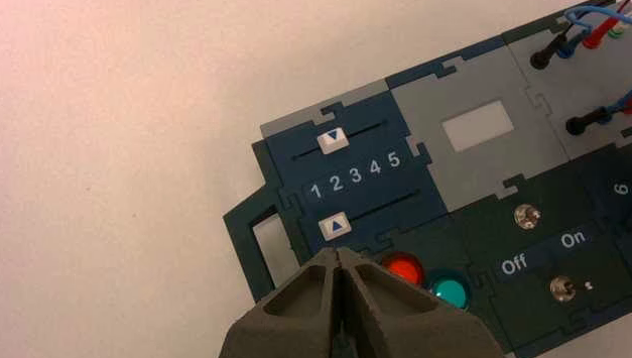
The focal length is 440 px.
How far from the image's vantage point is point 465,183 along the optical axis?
0.307 metres

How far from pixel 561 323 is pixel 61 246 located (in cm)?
35.8

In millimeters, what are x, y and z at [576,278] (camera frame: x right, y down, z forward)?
(176, 68, 295)

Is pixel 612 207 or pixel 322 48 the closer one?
pixel 612 207

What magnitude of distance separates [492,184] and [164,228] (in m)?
0.241

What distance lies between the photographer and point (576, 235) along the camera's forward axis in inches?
11.86

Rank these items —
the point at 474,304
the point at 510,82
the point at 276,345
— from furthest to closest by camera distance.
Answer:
the point at 510,82 → the point at 474,304 → the point at 276,345

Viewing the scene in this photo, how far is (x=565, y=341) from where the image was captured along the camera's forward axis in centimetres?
28.6

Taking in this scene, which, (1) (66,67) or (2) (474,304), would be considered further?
(1) (66,67)

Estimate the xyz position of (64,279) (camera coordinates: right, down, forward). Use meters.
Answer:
(-0.187, 0.075, 0.317)

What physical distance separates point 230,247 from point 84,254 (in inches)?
4.29

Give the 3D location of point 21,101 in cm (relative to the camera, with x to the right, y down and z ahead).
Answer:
(-23.6, -6.2, 34.5)

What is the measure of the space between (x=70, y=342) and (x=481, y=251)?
11.75 inches

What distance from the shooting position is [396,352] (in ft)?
0.248

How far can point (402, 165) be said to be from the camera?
308mm

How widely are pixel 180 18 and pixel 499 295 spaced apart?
32.5cm

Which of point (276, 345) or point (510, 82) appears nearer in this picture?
point (276, 345)

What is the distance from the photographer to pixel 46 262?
31.9 centimetres

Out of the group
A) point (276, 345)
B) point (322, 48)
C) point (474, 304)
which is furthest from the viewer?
point (322, 48)

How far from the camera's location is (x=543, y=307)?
0.951 feet

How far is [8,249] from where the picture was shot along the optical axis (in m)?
0.319

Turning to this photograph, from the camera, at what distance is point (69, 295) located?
1.032 feet

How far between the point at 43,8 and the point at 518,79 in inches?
15.19
